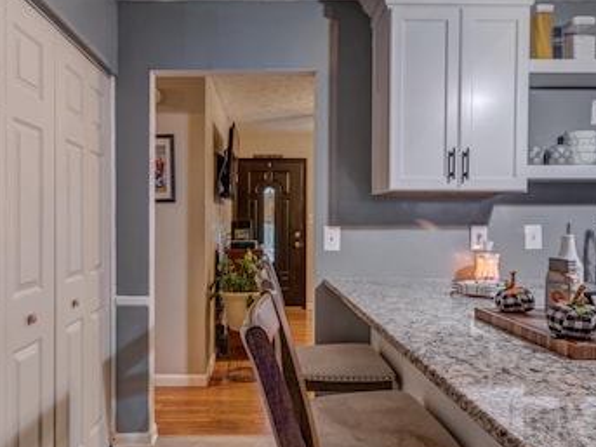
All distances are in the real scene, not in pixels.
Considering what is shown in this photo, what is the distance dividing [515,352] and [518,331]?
181 mm

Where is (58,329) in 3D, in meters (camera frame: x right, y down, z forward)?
(-0.93, 0.41, 1.91)

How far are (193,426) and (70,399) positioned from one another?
1.02 meters

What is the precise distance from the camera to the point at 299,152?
717cm

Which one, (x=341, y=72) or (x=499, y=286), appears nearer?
(x=499, y=286)

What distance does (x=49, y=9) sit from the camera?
1.74 m

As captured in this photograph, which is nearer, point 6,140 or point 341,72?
point 6,140

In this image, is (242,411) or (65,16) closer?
(65,16)

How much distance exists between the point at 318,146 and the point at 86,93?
1159mm

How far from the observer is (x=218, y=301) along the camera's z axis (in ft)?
14.6

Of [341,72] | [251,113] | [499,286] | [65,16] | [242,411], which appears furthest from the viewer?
[251,113]

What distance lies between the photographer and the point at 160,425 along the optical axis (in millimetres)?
2907

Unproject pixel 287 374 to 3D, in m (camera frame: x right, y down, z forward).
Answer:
(-0.03, 0.34, 1.14)

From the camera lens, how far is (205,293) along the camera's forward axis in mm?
3630

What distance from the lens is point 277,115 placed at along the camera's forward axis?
5514 mm

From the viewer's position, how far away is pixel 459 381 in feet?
3.06

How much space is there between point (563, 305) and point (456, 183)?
118cm

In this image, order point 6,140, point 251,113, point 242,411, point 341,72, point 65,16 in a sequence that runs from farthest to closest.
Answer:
point 251,113, point 242,411, point 341,72, point 65,16, point 6,140

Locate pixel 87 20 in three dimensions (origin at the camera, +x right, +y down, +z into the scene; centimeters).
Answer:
(-91, -87, 212)

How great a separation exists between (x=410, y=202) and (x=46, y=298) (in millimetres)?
1791

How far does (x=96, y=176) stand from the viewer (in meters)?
2.36

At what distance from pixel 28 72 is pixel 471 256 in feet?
7.16

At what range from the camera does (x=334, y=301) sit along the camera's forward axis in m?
2.68
